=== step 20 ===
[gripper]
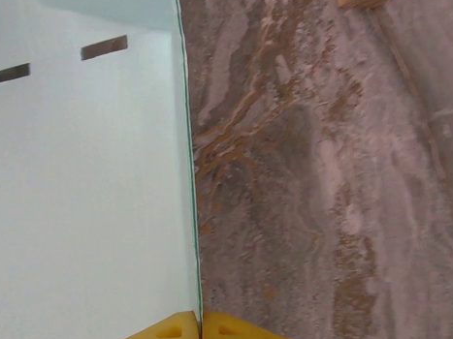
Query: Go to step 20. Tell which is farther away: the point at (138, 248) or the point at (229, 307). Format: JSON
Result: {"result": "point at (229, 307)"}
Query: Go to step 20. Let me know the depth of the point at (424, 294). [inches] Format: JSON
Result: {"result_in": 9.1}
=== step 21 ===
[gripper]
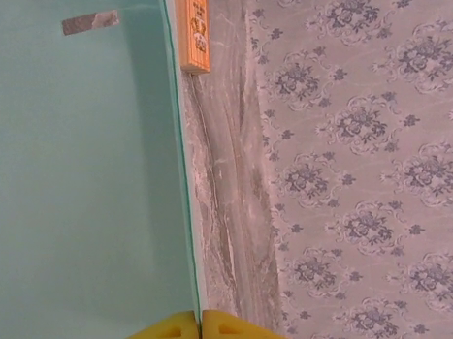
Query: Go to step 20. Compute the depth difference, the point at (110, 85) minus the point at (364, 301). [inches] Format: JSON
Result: {"result_in": -2.2}
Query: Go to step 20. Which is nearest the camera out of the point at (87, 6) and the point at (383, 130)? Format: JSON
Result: {"result": "point at (87, 6)"}
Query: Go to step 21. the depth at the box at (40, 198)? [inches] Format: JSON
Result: {"result_in": 5.3}
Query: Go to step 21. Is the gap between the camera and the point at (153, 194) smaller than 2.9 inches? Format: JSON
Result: {"result": false}
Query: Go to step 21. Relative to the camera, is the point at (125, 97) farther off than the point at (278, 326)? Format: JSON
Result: {"result": false}
